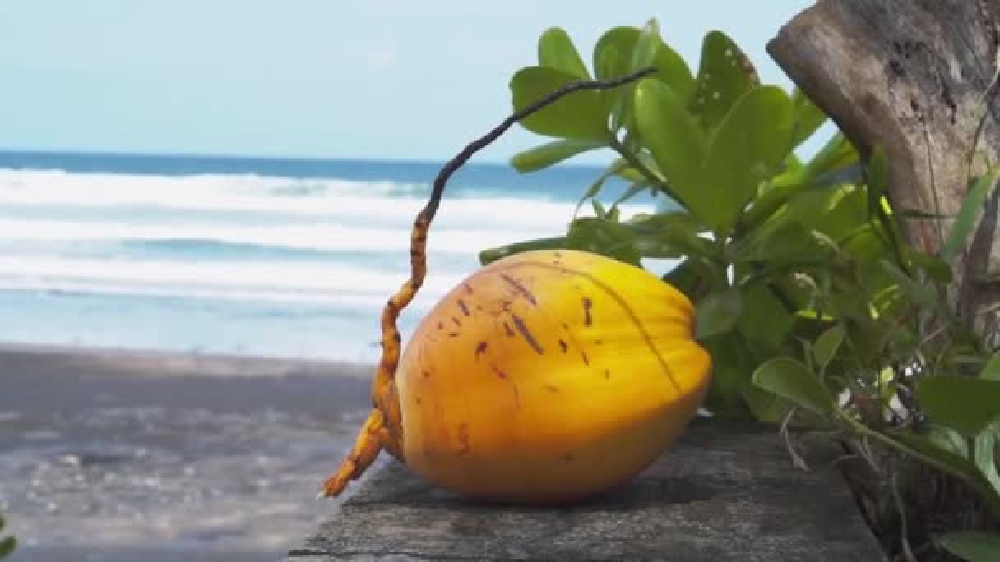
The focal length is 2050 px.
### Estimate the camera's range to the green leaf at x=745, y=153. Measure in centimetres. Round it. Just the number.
161

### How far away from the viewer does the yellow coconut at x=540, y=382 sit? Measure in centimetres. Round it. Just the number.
145

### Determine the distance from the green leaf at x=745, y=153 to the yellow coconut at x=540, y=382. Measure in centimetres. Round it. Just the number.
29

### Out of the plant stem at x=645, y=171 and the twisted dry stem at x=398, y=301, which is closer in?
twisted dry stem

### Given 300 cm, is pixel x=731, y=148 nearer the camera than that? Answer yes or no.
Yes

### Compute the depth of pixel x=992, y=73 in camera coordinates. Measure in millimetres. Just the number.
1621

